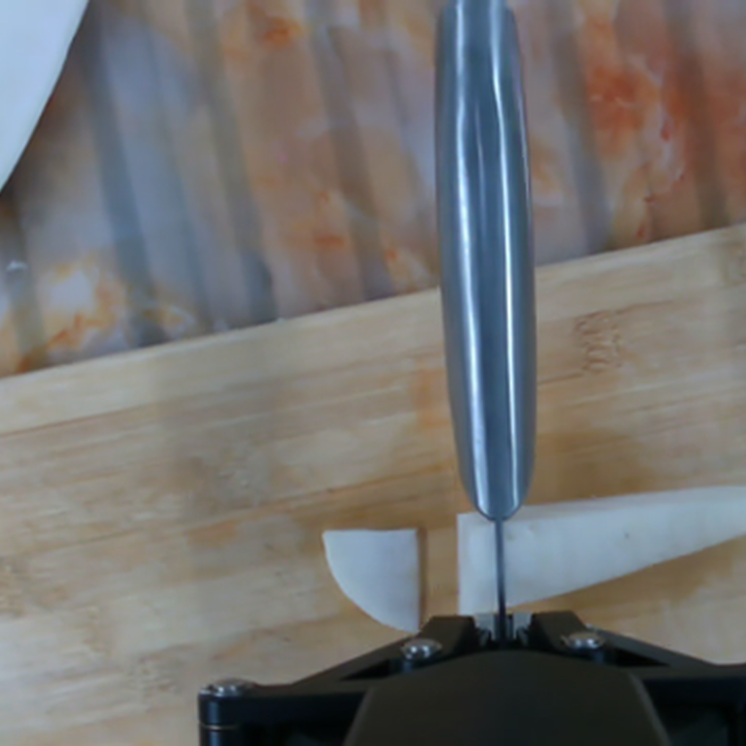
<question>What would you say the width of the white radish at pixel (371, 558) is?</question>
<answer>1.1 inches</answer>
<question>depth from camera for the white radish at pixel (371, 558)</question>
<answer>12.2 inches</answer>
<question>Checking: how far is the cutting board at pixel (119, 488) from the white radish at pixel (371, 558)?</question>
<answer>3.5 inches</answer>
